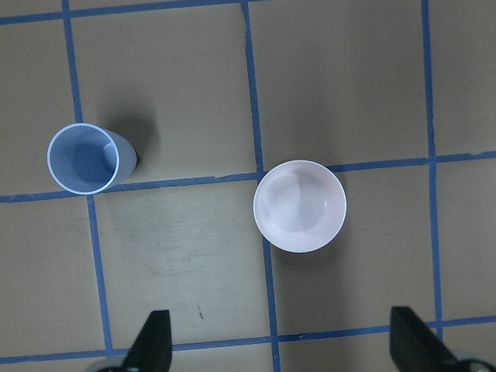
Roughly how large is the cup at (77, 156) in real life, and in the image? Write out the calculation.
Actual size ~ 9.7 cm
Edges: (48, 145), (129, 176)
Size in pixels = sqrt((129 - 48)**2 + (176 - 145)**2) = 87 px
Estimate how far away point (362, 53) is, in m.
0.488
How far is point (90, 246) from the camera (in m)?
0.510
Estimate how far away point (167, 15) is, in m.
0.482
